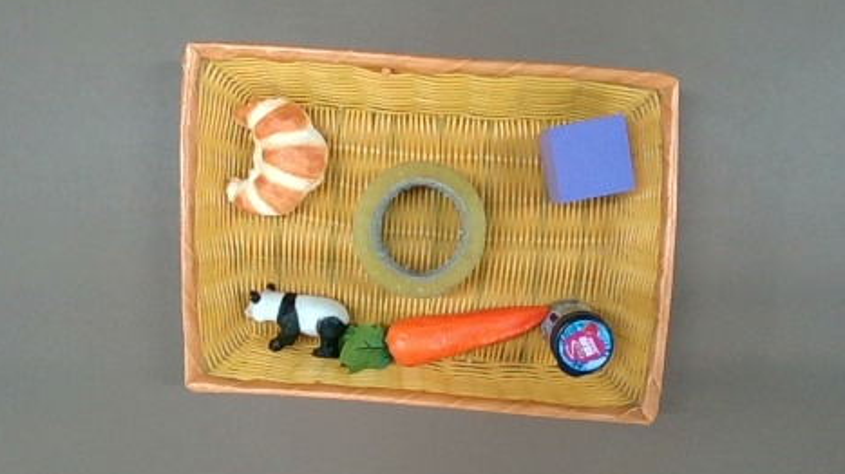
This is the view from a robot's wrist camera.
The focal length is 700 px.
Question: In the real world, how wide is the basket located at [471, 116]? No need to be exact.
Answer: Around 0.28 m

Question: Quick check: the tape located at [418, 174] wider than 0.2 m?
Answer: Nope

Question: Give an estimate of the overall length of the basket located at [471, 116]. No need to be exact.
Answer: Around 0.40 m

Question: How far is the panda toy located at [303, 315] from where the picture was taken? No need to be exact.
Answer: Around 0.61 m

